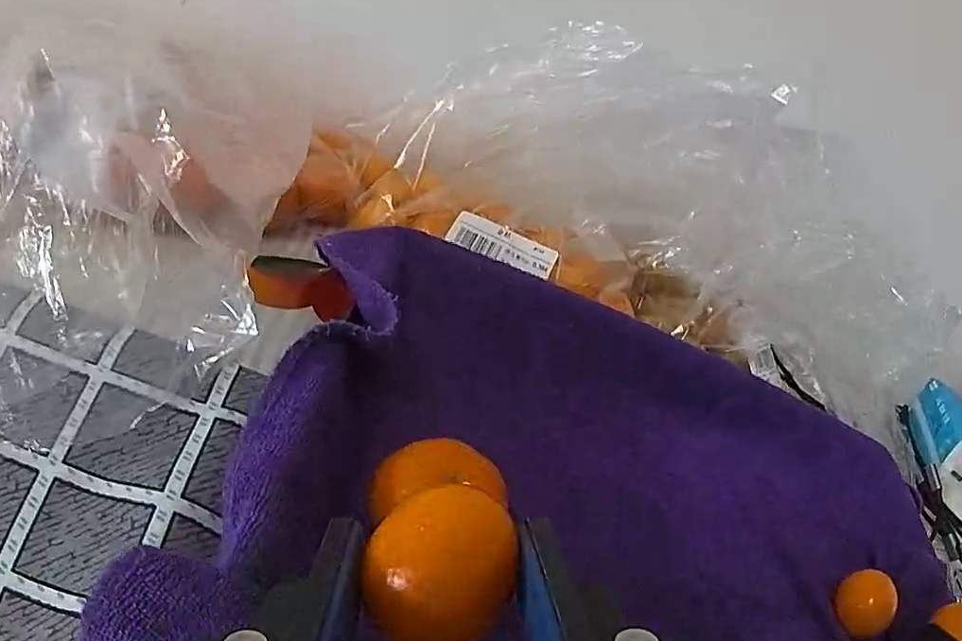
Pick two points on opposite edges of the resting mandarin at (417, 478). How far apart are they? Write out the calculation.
Physical size ≈ 3.7 cm
Endpoints: (370, 485), (498, 468)
Size in the image = √((498 - 370)² + (485 - 468)²) = 129 px
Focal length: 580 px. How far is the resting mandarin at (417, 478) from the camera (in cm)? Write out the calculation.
Depth = focal length · physical size / size in the image = 580 · 3.7 / 129 = 16.6 cm
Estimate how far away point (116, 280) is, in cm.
18.9
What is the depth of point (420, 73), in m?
0.33
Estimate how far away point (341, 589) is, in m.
0.09
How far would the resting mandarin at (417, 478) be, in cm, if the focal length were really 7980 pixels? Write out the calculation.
Depth = focal length · physical size / size in the image = 7980 · 3.7 / 129 = 228.9 cm
